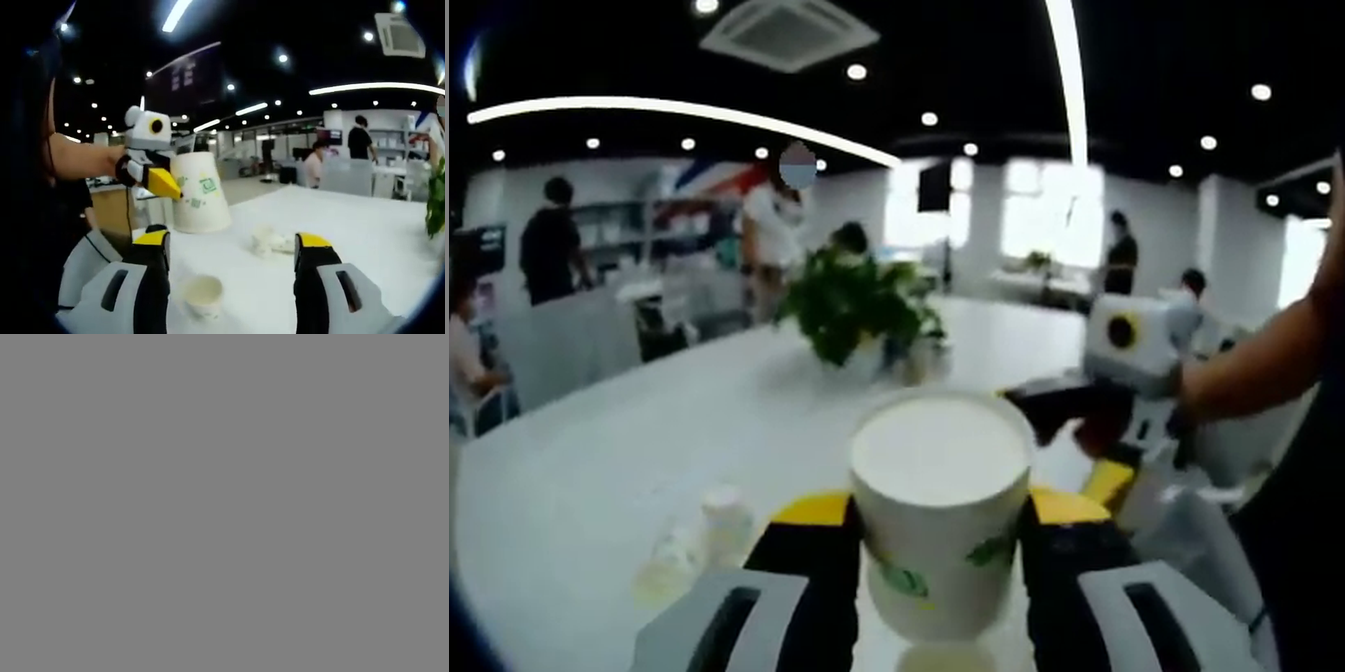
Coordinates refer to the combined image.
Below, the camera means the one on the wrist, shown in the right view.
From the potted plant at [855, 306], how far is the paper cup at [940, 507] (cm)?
68.1 cm.
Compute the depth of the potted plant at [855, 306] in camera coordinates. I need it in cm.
73.8 cm.
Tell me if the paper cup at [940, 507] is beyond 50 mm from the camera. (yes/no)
Yes.
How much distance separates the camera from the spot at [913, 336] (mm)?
809 mm.
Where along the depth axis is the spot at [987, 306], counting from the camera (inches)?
72.7 in.
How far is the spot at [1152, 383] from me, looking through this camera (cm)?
18.9 cm.
